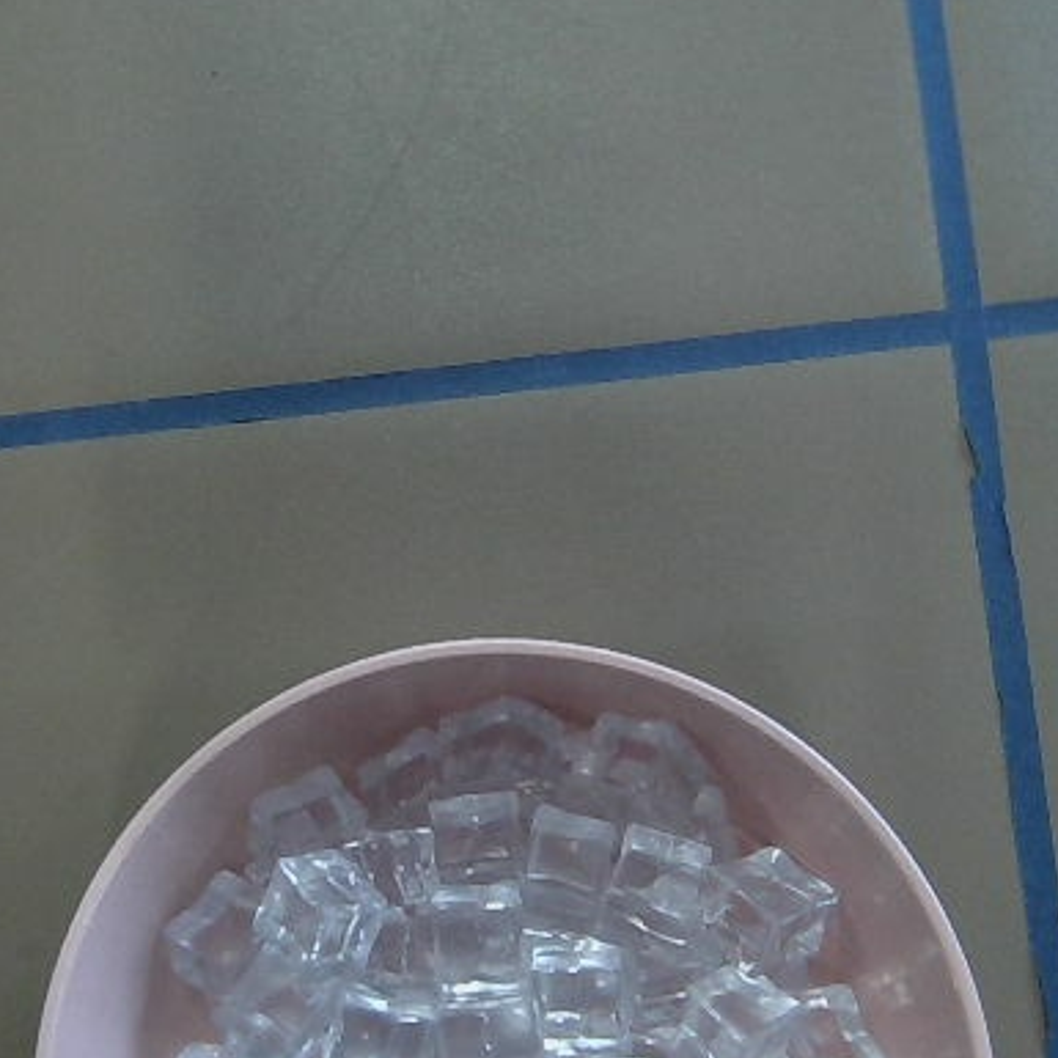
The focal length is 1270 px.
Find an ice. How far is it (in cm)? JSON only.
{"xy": [207, 938], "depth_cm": 32.2}
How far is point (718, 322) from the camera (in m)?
0.376
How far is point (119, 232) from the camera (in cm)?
39.0
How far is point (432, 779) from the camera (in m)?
0.324
